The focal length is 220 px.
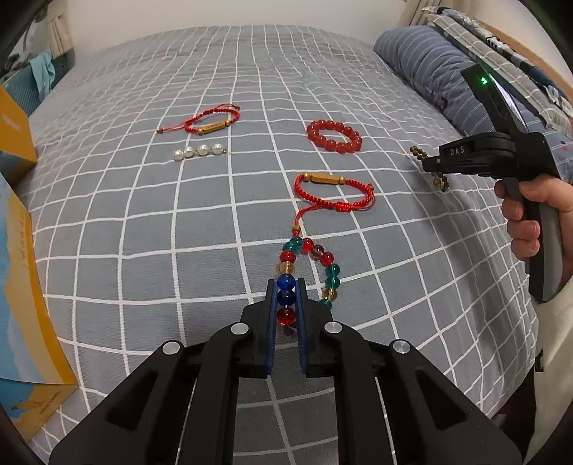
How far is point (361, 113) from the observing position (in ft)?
1.10

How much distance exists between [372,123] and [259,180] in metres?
0.25

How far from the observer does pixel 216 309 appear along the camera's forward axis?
0.441 feet

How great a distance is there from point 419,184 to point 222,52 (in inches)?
26.19

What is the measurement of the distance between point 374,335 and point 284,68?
1.881ft

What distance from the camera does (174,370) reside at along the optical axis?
5.1 cm

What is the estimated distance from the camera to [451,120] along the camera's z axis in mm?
459

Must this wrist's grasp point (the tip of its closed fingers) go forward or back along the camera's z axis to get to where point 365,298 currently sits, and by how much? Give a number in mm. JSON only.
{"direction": "forward", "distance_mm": 21}

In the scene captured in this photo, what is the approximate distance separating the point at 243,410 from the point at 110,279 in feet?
0.44

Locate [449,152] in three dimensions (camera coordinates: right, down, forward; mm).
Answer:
(151, -76, 149)

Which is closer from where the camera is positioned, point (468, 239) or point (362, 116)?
point (468, 239)

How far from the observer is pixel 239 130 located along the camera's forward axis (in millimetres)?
244

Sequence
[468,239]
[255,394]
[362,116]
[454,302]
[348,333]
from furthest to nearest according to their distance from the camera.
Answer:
1. [362,116]
2. [468,239]
3. [454,302]
4. [255,394]
5. [348,333]

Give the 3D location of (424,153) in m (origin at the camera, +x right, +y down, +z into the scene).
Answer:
(0.190, -0.112, 0.242)

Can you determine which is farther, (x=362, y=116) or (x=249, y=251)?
(x=362, y=116)

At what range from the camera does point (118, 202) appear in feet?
0.53

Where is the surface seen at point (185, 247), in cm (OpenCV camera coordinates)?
(-7.3, 0.9, 15.1)

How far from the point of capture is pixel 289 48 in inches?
21.85

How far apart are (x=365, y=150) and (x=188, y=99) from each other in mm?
289

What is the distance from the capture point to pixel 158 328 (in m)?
0.12

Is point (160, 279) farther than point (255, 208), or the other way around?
point (255, 208)

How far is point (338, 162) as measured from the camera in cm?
23.1

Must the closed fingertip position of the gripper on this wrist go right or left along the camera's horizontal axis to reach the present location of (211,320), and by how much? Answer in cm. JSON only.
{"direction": "left", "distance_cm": 4.7}

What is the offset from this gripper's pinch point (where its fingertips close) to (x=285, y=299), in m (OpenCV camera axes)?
(0.001, -0.002, -0.022)

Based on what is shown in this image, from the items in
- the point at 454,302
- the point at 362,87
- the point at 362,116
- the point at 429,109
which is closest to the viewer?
the point at 454,302

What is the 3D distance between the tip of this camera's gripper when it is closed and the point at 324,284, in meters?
0.04
